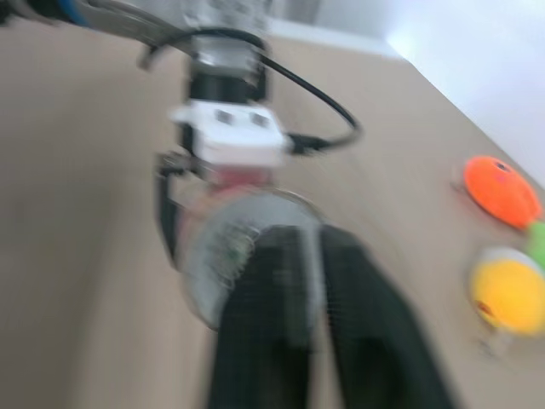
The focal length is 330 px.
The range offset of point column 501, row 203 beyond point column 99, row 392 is 21.4 cm.
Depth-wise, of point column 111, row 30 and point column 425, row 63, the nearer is point column 111, row 30.
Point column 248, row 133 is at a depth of 18.6 cm.
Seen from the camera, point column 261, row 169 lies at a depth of 19.1 cm.
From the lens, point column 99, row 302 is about 22.6 cm away.
